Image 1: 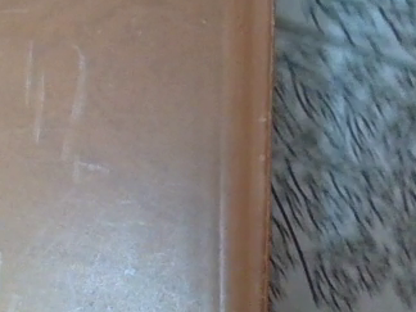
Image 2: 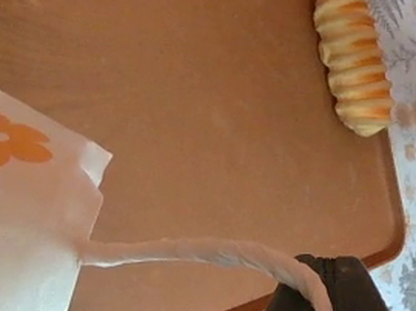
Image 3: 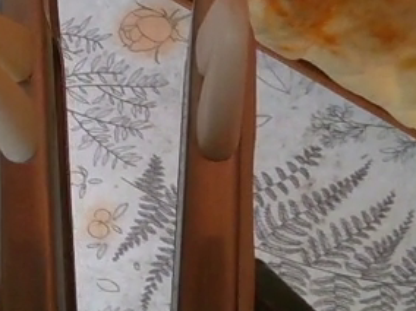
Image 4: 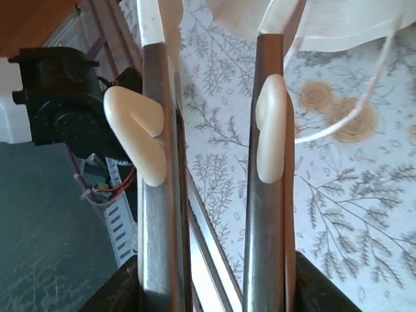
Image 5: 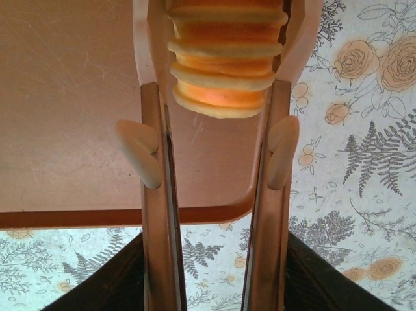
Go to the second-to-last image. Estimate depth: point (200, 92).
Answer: 40.1 cm
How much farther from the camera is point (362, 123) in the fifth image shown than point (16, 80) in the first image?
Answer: 10.8 cm
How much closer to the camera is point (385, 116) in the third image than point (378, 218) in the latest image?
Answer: 3.6 cm
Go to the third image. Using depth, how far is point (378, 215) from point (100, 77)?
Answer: 12.8 cm
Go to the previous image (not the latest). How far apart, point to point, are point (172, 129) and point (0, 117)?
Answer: 26.0 cm
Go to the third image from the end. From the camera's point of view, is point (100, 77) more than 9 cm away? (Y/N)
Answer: Y
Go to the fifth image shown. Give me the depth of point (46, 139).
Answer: 17.9 cm
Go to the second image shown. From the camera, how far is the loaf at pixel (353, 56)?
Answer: 52.5 cm
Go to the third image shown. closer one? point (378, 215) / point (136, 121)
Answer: point (136, 121)
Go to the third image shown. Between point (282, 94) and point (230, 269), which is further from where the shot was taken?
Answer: point (282, 94)
